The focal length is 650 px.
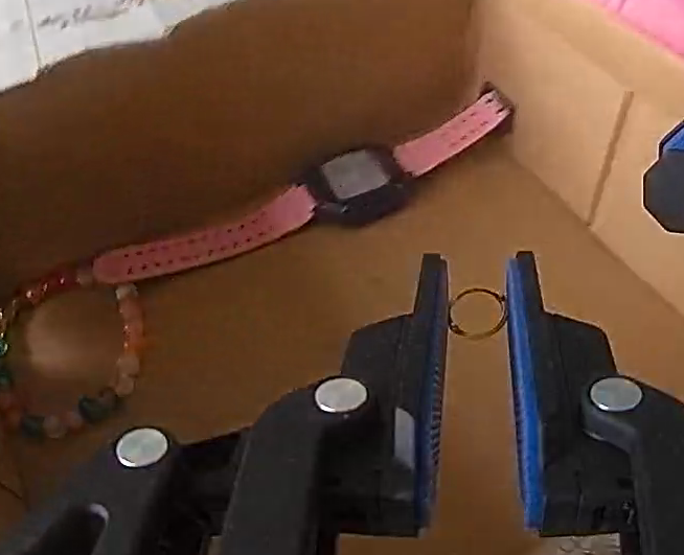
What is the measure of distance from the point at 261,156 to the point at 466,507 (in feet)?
0.597

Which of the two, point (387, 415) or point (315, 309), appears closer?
point (387, 415)

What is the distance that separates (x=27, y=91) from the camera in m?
0.221

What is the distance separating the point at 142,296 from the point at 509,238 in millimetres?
176

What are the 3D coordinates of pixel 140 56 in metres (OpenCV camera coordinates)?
(-0.083, -0.082, 0.237)

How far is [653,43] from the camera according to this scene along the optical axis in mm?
212

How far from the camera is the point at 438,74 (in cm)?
32.2

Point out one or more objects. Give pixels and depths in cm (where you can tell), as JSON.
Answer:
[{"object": "small gold ring", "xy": [475, 315]}, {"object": "beaded bracelet", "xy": [77, 362]}, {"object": "open cardboard box", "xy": [559, 79], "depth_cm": 27.1}, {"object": "pink-strapped watch", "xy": [355, 184], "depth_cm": 30.6}]

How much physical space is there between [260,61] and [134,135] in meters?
0.064

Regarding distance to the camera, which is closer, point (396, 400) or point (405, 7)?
point (396, 400)

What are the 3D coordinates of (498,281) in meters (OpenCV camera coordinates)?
(0.071, 0.003, 0.289)

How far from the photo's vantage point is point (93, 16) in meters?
0.446

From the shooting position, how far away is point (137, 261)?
11.41 inches

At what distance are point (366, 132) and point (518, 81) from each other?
82 millimetres

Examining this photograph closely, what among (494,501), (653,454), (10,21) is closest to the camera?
(653,454)

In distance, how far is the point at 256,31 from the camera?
0.254 metres

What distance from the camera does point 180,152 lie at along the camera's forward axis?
0.914 ft

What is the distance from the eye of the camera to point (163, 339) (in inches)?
10.85
